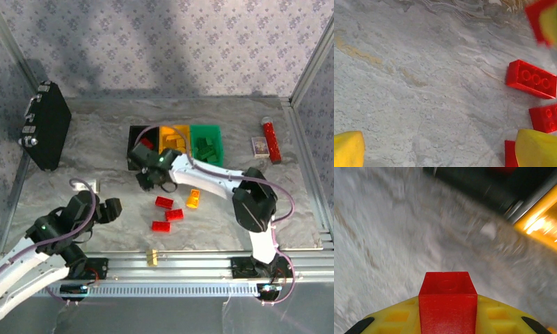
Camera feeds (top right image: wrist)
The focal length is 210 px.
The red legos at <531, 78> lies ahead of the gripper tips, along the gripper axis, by 16.3 cm.
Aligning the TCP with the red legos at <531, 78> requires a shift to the right.
